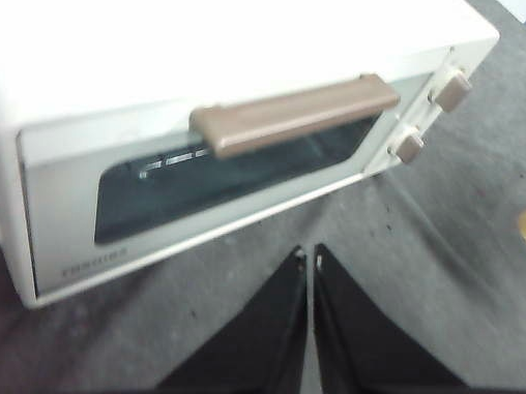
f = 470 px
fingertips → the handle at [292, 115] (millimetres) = 133
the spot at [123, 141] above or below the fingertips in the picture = above
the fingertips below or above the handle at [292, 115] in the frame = below
